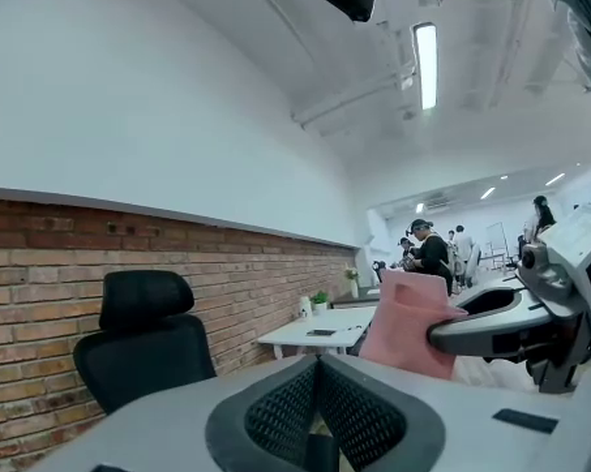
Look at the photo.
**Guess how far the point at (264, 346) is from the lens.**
122.2 cm

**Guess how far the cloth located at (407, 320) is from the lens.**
15.5 cm

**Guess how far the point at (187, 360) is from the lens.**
71.6 cm

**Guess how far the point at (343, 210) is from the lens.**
311.9 cm

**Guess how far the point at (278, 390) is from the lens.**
6.9 cm

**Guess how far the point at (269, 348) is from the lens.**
125.2 cm

